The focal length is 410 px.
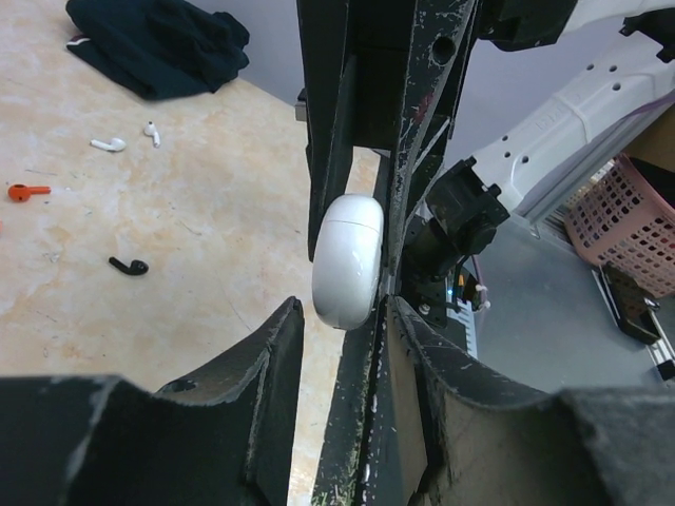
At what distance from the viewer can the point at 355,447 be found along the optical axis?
36.9 centimetres

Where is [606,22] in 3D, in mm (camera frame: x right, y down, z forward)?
(388, -340, 599)

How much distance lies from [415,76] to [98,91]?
0.49 m

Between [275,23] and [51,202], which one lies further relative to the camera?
[275,23]

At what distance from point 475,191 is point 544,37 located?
0.682ft

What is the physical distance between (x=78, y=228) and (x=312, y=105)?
12.26 inches

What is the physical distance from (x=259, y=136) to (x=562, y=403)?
0.59 metres

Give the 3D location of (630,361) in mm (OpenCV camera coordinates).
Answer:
(466, 174, 661)

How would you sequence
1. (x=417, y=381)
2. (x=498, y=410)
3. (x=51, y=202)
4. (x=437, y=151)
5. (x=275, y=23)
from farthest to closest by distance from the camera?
(x=275, y=23) > (x=51, y=202) > (x=437, y=151) > (x=417, y=381) > (x=498, y=410)

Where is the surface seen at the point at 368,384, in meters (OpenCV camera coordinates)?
(0.026, 0.131, 0.412)

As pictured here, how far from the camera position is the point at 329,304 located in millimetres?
132

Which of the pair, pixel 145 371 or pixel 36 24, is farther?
pixel 36 24

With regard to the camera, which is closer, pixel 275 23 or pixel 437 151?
pixel 437 151

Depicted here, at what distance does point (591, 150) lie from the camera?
72.6 centimetres

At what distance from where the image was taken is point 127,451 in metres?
0.04

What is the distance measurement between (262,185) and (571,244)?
2.190ft

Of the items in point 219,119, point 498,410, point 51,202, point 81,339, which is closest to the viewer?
point 498,410

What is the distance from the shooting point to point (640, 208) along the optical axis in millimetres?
717

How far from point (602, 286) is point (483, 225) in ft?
1.66

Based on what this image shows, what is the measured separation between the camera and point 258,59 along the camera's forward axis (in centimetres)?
70.4

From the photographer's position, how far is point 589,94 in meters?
0.40

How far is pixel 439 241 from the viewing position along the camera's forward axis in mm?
500

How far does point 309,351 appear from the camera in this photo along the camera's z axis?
15.54 inches
